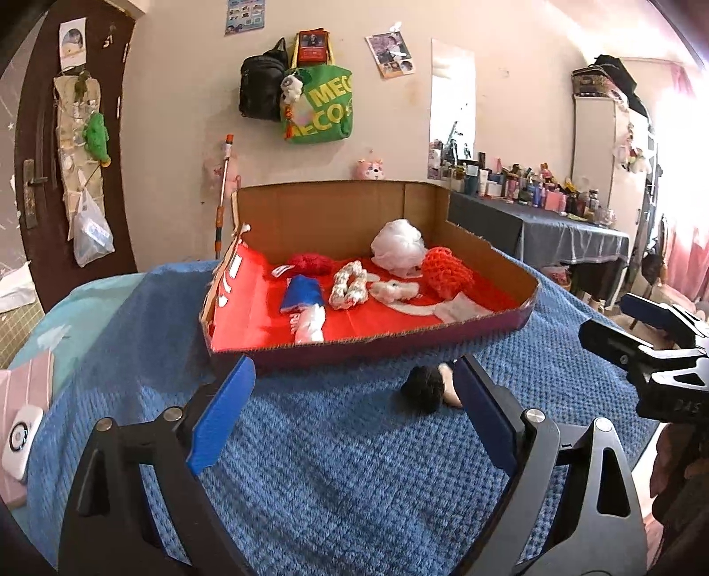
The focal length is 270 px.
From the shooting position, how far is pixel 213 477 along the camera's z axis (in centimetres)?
13.3

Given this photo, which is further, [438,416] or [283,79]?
[283,79]

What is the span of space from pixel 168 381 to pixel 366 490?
0.20 meters

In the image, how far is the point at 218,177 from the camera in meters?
1.11

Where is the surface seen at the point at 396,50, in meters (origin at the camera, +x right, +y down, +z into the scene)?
(0.235, -1.218, 1.036)

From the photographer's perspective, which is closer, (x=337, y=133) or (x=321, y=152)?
(x=337, y=133)

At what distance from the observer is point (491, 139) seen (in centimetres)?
133.6

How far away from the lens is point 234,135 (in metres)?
1.11

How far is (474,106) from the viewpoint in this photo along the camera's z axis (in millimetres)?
1232

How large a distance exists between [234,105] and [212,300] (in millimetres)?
1269

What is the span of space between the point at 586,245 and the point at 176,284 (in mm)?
1558

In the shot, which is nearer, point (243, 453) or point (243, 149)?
point (243, 453)

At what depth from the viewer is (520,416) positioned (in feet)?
0.21

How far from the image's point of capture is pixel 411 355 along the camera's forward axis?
0.26 metres

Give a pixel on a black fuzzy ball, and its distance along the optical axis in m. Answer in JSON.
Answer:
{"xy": [423, 389], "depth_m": 0.198}

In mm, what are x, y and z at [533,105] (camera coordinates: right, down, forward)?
(1231, -1203, 1249)

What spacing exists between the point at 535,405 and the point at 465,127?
1.56 meters

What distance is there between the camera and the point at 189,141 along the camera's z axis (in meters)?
1.06
